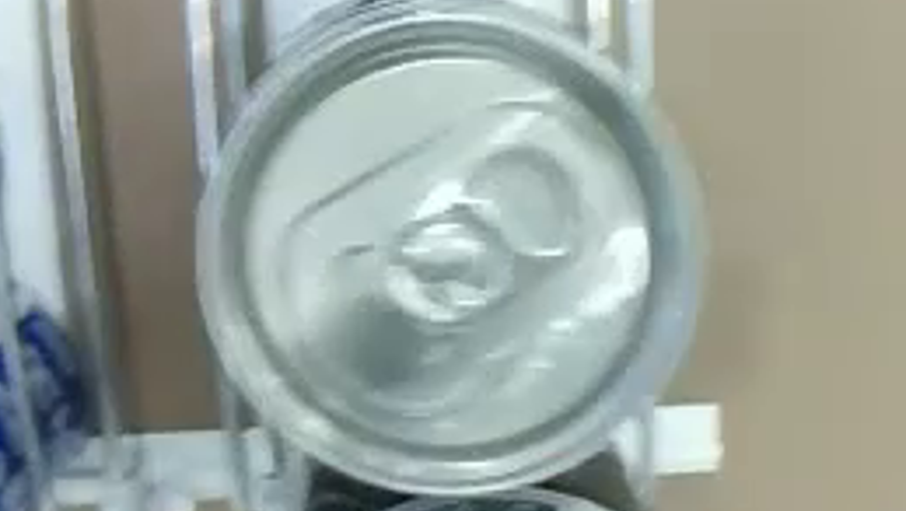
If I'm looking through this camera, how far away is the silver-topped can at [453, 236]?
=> Roughly 13.2 cm
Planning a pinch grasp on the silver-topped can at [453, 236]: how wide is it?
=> Roughly 5.4 cm
